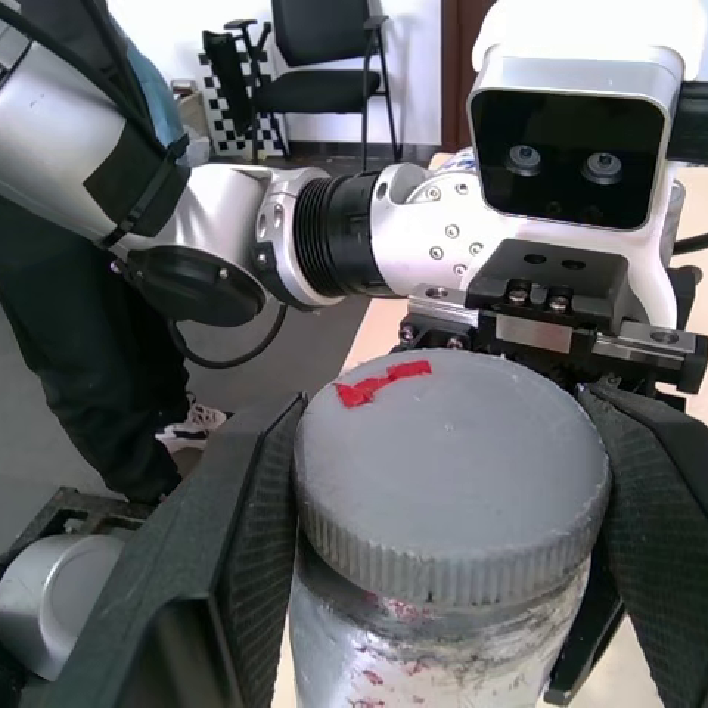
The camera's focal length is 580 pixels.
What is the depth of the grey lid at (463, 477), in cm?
8.2
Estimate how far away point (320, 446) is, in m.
0.086
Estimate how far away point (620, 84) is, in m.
0.109
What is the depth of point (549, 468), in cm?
8.1
